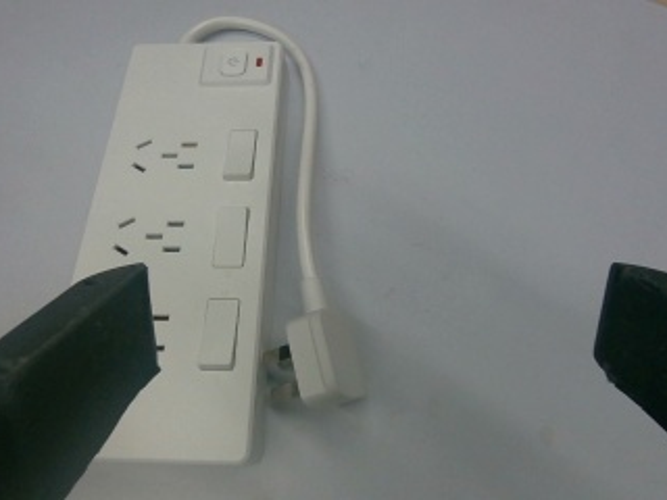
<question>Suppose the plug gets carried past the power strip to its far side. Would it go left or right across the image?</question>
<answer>left</answer>
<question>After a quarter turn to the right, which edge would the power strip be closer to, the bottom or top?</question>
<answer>top</answer>
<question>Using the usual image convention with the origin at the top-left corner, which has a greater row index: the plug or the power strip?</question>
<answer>the plug</answer>
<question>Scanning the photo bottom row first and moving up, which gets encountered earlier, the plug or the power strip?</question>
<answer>the plug</answer>
